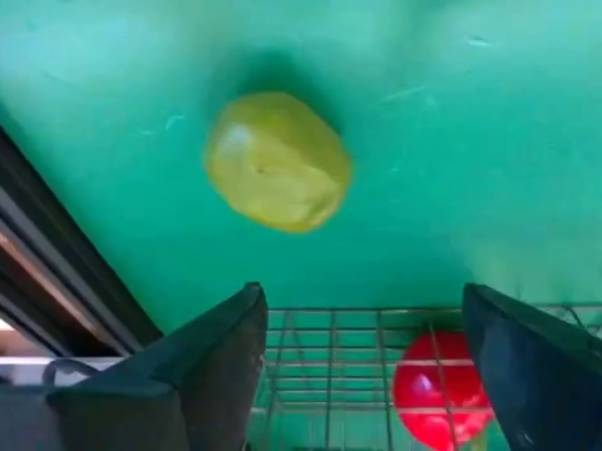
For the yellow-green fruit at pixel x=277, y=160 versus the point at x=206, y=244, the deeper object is the point at x=206, y=244.
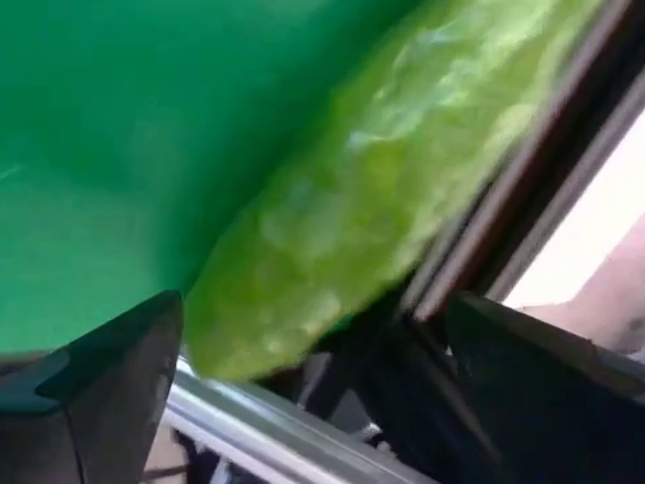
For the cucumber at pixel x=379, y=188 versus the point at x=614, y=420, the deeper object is the cucumber at pixel x=379, y=188.
